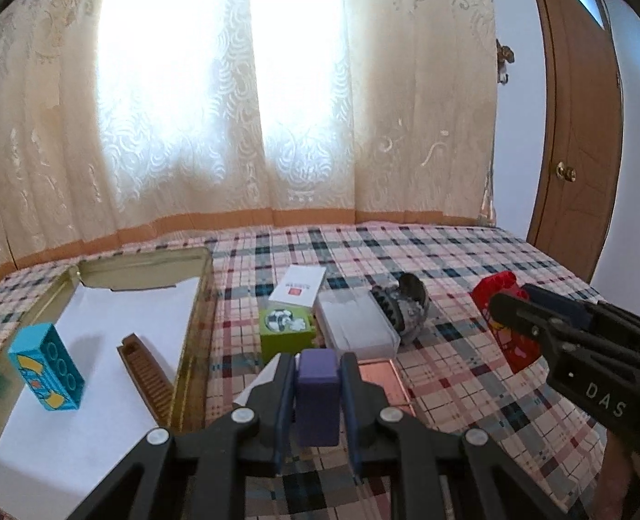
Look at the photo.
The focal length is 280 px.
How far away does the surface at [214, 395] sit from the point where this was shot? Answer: roughly 0.174 metres
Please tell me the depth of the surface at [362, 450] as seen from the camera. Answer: roughly 0.065 metres
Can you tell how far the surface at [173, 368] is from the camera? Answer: roughly 0.187 metres
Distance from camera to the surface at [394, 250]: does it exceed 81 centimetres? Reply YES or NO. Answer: NO
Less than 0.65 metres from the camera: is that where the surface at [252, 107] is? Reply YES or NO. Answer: YES
